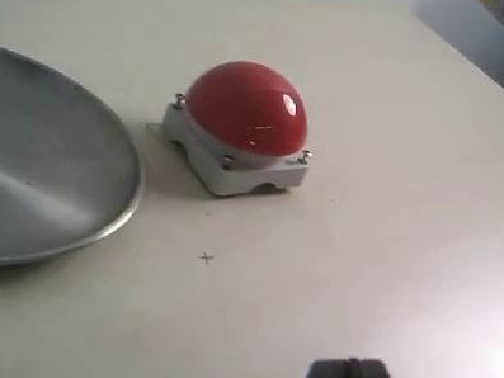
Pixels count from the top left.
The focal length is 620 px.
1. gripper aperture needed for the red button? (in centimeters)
8.5
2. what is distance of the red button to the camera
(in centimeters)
42.7
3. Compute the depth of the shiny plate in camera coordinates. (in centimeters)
37.3
